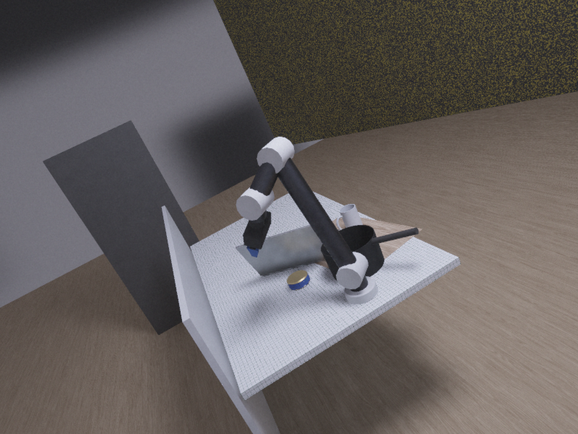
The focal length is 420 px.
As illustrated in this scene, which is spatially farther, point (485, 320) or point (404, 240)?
point (485, 320)

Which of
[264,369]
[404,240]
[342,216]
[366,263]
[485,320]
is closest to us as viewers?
[264,369]

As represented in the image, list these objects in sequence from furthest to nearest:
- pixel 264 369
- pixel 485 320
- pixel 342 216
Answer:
1. pixel 485 320
2. pixel 342 216
3. pixel 264 369

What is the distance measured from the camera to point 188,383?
7.762ft

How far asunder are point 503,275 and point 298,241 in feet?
3.845

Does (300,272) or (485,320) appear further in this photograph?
(485,320)

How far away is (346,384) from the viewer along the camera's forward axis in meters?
1.880

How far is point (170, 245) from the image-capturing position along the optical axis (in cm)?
167.2

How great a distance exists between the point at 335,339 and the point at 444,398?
687 mm

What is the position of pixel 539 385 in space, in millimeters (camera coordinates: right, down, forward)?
(902, 605, 1504)

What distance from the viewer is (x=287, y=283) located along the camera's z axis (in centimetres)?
155.0

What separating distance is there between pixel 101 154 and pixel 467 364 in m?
2.345

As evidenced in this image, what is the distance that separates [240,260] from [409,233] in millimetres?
940

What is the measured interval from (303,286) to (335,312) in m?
0.231

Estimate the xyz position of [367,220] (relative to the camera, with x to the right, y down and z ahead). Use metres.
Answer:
(0.339, 0.017, 1.807)

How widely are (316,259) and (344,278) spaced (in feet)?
1.202

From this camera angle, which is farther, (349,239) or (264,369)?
(349,239)

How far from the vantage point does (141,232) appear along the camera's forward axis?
281.4 cm

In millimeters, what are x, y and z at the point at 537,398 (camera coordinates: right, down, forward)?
(873, 635, 1464)

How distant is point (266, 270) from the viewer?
1.720 m

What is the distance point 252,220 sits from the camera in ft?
3.922

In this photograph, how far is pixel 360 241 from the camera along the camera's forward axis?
1568 millimetres

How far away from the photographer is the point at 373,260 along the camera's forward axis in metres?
1.412
